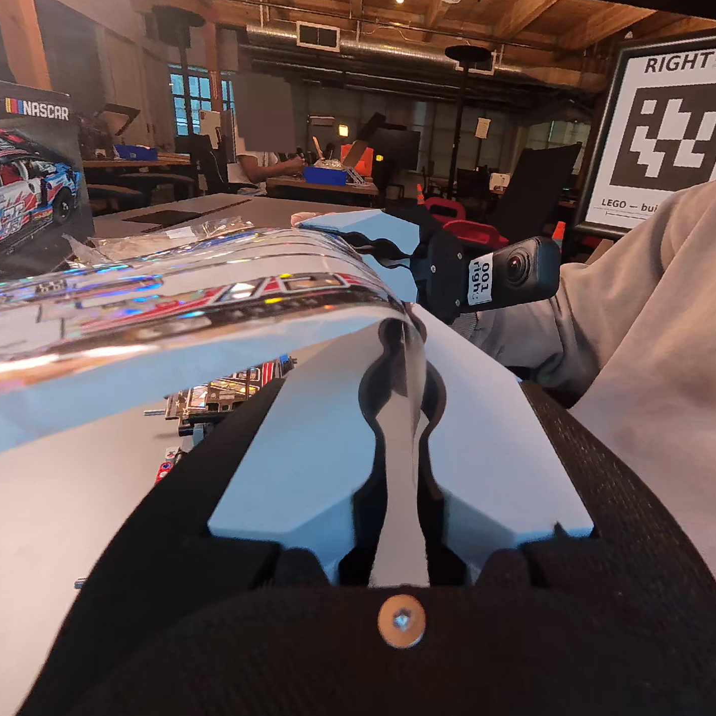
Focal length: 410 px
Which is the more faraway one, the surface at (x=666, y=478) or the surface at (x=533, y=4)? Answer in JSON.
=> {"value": "surface at (x=533, y=4)"}
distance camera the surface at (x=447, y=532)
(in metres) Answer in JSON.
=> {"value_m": 0.072}
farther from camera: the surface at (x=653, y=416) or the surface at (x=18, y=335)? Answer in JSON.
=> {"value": "surface at (x=653, y=416)"}
